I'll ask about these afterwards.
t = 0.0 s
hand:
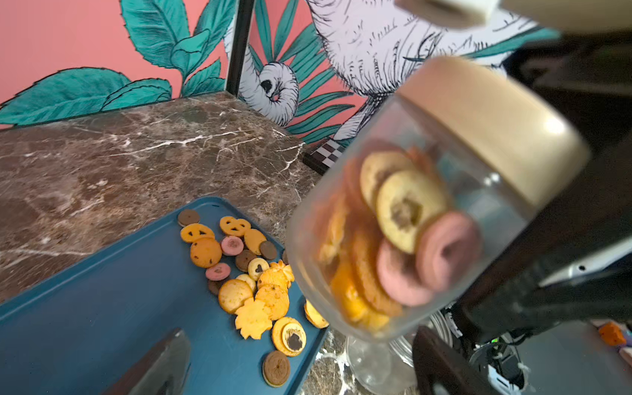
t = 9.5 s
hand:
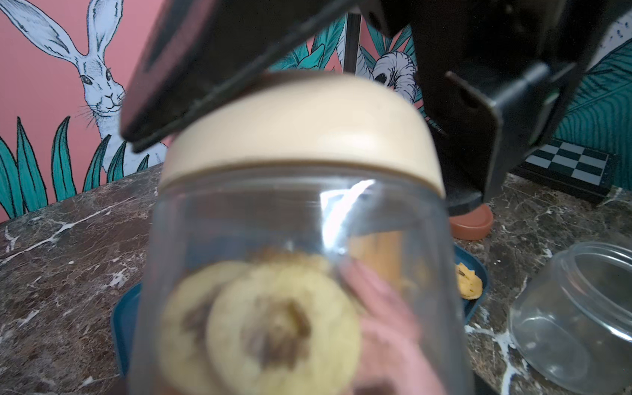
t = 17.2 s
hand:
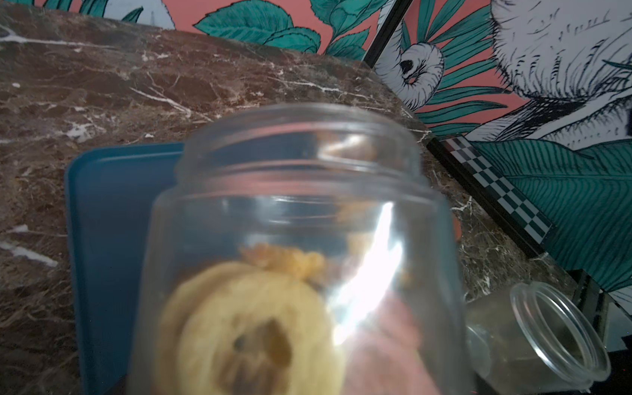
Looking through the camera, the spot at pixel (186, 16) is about 47.3 cm away.
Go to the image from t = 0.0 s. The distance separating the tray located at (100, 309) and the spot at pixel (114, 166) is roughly 24.0 cm.
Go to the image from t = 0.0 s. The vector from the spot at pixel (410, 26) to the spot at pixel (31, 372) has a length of 75.1 cm.
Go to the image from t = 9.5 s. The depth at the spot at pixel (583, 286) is 21.0 cm.
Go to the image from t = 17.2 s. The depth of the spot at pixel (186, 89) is 36.1 cm.
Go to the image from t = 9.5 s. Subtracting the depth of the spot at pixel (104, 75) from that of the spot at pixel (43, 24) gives -7.2 cm.
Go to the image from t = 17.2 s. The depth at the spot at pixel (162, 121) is 30.6 cm.
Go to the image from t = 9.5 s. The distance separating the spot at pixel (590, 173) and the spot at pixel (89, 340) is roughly 75.0 cm.
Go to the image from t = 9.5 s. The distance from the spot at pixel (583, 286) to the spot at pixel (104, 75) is 68.5 cm.
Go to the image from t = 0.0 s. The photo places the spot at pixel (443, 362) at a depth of 7.8 cm.
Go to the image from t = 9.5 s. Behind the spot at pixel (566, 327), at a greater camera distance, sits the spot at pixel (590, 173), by 23.0 cm.
